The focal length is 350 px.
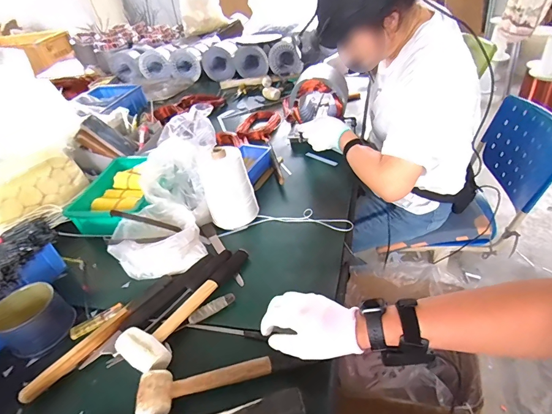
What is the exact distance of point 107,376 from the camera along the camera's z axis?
0.561 metres

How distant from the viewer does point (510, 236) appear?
39.78 inches

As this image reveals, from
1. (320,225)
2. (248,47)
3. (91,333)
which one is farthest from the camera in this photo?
(248,47)

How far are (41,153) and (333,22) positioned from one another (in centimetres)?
76.1

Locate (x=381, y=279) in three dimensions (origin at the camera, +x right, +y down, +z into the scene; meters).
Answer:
(0.307, 0.211, 0.989)

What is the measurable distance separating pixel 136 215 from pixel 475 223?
3.198 ft

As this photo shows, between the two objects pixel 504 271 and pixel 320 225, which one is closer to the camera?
pixel 320 225

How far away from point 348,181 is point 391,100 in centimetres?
25.4

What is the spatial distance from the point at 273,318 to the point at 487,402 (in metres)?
1.038

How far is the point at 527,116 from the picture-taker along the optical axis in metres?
1.117

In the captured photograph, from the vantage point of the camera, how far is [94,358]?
0.592m

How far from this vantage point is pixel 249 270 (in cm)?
68.7

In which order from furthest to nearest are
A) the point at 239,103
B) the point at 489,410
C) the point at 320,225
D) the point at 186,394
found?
1. the point at 239,103
2. the point at 489,410
3. the point at 320,225
4. the point at 186,394

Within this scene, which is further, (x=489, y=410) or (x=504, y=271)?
(x=504, y=271)

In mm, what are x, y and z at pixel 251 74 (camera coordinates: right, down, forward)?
(-114, -646, 1729)

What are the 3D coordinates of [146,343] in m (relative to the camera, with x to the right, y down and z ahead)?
(-0.194, 0.207, 0.552)

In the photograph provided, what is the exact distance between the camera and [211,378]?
1.668 ft

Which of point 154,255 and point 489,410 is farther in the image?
point 489,410

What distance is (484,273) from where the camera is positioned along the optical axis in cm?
152.8

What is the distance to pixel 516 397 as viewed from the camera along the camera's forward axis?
3.581 feet

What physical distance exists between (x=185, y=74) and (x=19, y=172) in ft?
3.503

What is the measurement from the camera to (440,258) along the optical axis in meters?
1.168

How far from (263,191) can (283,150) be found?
0.276 m
